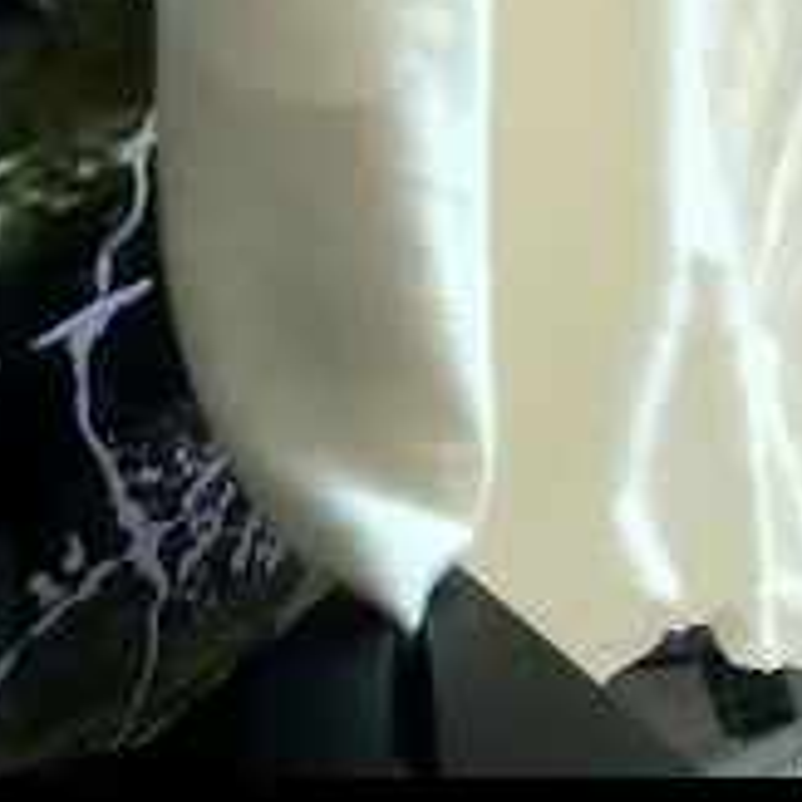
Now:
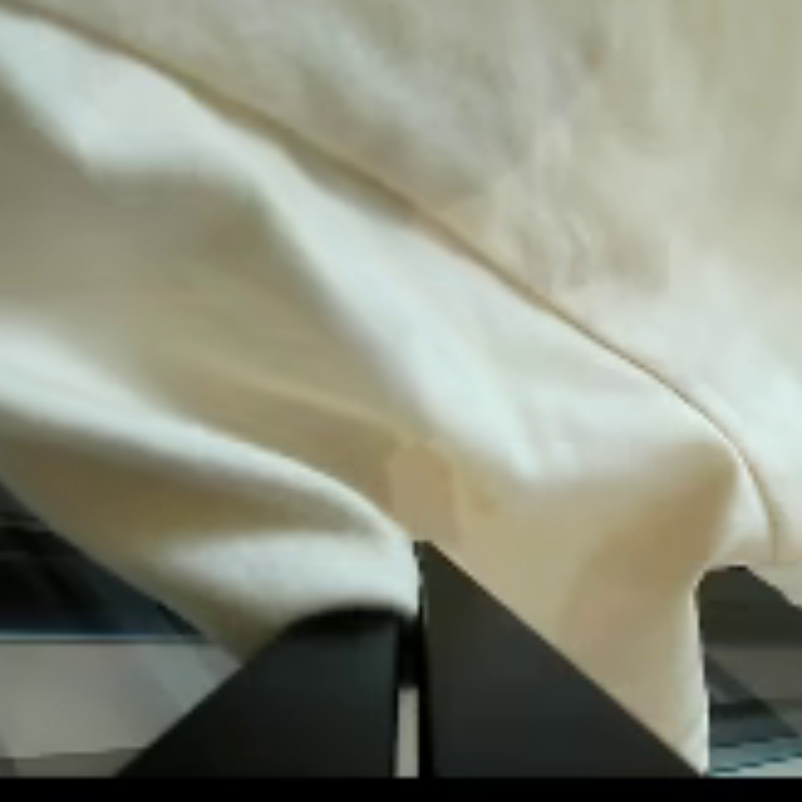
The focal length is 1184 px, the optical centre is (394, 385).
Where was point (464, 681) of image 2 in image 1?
on the gripper
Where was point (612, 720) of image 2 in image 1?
on the gripper
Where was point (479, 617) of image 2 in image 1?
on the gripper
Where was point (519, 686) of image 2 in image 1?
on the gripper
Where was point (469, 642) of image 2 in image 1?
on the gripper
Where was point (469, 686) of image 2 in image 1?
on the gripper
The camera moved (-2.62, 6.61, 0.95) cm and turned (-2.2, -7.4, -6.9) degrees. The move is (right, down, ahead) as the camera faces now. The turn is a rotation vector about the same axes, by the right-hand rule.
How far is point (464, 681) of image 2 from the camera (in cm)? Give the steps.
Match in image 1: it moves with the camera, so can't triangulate
Depth ≈ 12.1 cm
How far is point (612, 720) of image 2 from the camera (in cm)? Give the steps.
Match in image 1: it moves with the camera, so can't triangulate
Depth ≈ 11.2 cm
